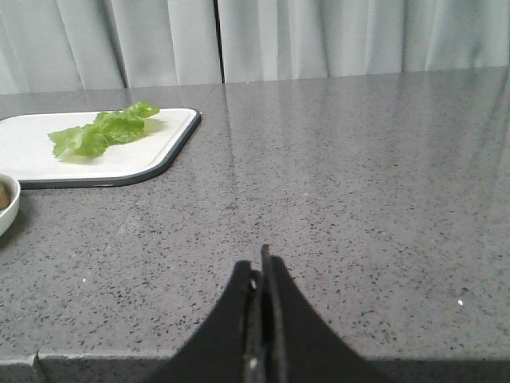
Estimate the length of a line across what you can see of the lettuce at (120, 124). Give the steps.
Physical size ≈ 13.3 cm
Endpoints: (53, 153), (158, 109)
Apparent size = √((158 − 53)² + (153 − 109)²) = 114 px
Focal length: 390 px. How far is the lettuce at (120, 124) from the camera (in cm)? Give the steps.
Depth = focal length × physical size / apparent size = 390 × 13.3 / 114 = 45.5 cm
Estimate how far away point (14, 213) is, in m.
0.319
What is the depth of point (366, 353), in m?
0.192
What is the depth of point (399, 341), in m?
0.197
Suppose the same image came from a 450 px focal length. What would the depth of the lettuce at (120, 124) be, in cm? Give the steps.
Depth = focal length × physical size / apparent size = 450 × 13.3 / 114 = 52.5 cm
